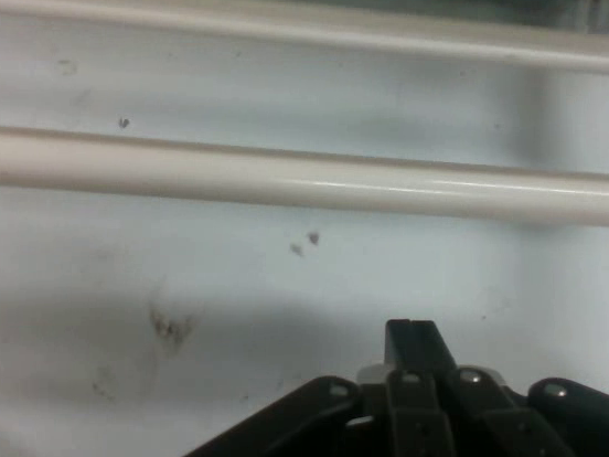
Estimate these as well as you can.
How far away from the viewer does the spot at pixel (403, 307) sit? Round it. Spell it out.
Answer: thirty-three centimetres
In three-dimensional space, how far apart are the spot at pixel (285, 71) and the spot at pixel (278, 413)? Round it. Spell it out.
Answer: thirty-one centimetres
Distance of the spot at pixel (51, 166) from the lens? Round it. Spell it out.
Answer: twenty centimetres
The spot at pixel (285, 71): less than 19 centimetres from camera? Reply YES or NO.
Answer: NO
